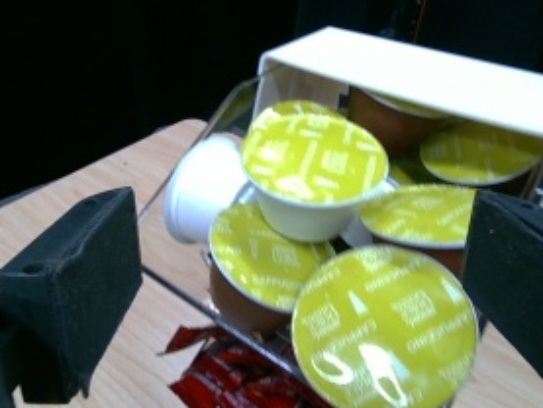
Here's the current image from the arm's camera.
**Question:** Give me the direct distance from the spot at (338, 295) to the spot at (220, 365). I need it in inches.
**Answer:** 5.3

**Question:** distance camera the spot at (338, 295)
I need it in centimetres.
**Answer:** 13.4

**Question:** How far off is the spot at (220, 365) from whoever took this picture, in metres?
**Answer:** 0.243

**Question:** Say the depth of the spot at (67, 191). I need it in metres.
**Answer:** 0.511

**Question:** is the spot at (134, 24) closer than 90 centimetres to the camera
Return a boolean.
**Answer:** False

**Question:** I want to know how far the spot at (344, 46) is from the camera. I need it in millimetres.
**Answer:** 218

